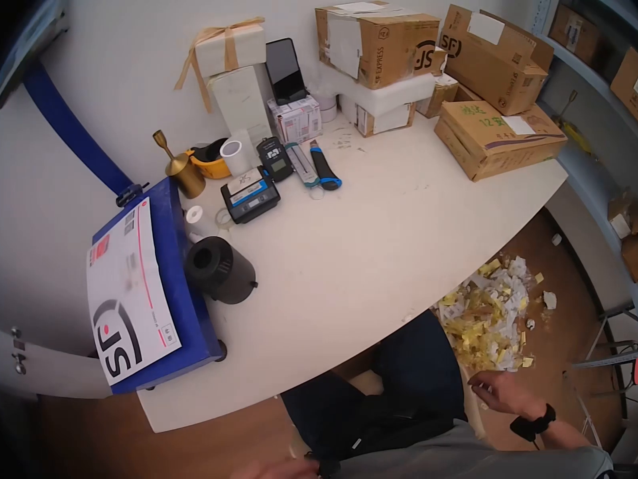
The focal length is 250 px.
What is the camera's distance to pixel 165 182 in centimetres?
45.9

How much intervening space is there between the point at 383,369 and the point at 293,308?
0.338 metres

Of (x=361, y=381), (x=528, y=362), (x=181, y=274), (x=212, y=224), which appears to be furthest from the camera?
(x=528, y=362)

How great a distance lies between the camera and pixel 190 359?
311 mm

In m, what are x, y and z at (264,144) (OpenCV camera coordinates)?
(-0.117, -0.201, 0.485)

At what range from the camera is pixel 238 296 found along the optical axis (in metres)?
0.441

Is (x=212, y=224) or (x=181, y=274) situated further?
(x=212, y=224)

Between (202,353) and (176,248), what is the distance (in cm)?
19.0

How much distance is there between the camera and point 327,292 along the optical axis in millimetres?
442

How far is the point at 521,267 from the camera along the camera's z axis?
3.160ft

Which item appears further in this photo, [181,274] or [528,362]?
[528,362]

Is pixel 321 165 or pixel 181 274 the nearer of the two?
pixel 181 274

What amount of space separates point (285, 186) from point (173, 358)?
16.32 inches

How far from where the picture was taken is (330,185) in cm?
51.2

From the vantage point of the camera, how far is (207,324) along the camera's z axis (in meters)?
0.357

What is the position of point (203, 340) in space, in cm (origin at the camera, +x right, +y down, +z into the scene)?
(-17.8, 15.2, 32.2)

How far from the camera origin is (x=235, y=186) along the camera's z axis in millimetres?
491

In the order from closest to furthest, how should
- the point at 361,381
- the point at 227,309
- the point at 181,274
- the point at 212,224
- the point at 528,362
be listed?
the point at 181,274, the point at 227,309, the point at 212,224, the point at 361,381, the point at 528,362

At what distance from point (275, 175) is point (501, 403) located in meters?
0.659

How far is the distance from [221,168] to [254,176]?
0.100 metres

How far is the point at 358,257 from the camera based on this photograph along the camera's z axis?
45.9cm

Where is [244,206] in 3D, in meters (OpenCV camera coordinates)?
(-0.150, -0.065, 0.475)

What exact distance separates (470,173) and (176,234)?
655mm
